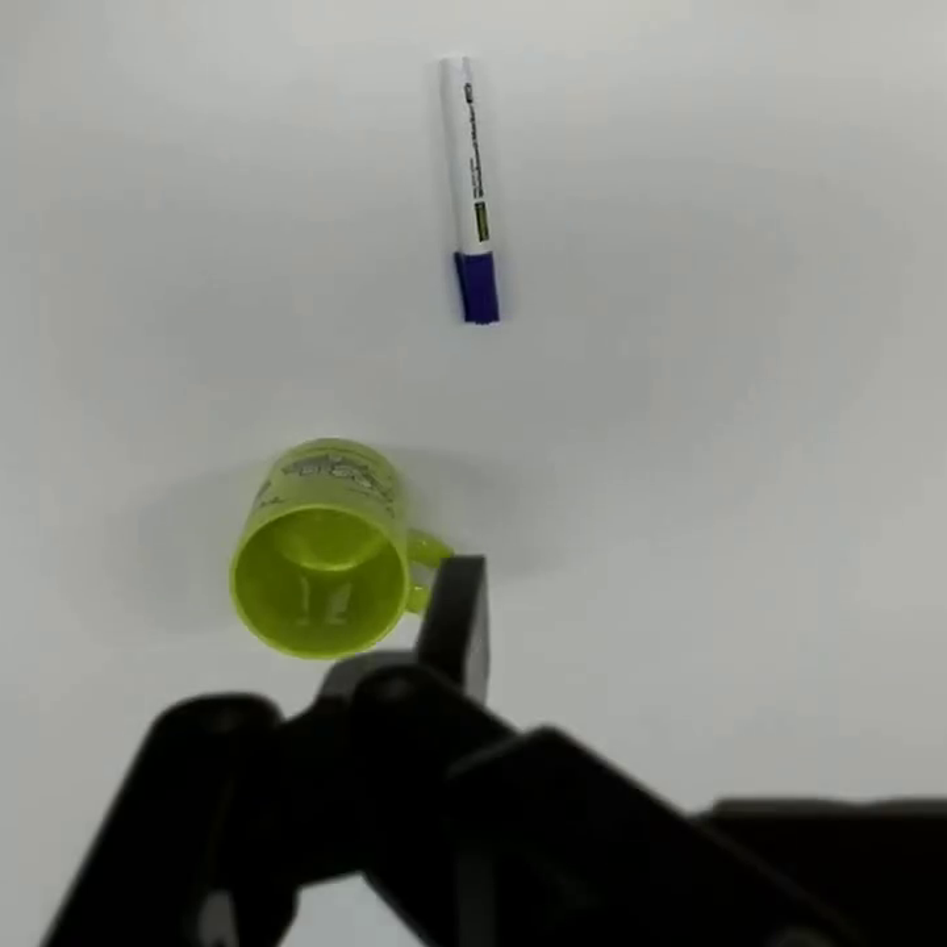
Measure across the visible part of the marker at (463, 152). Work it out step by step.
Real span ≈ 13.3 cm
Edge pixels: (454, 56), (480, 324)
Span in pixels = sqrt((480 - 454)^2 + (324 - 56)^2) = 269 px
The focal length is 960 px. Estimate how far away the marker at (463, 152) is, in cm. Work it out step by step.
Distance = focal length * real span / span in pixels = 960 * 13.3 / 269 = 47.5 cm
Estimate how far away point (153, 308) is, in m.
0.500
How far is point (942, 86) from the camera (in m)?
0.529
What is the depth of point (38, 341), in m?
0.496
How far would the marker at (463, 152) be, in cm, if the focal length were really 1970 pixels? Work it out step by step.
Distance = focal length * real span / span in pixels = 1970 * 13.3 / 269 = 97.4 cm
